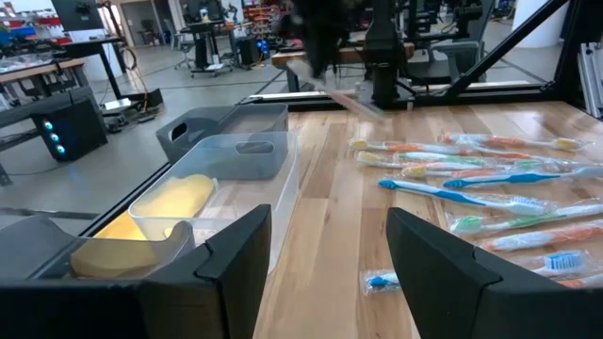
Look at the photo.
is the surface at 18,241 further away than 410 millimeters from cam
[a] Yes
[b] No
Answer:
[b]
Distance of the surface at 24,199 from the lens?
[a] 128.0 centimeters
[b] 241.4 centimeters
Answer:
[b]
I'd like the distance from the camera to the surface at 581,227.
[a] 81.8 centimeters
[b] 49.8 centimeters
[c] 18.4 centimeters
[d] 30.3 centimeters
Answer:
[d]
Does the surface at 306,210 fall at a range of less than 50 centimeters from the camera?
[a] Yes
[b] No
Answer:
[a]
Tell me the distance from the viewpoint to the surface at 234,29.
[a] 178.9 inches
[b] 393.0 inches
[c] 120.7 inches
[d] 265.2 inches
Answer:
[a]
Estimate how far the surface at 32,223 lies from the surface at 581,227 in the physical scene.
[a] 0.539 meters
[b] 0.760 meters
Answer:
[a]
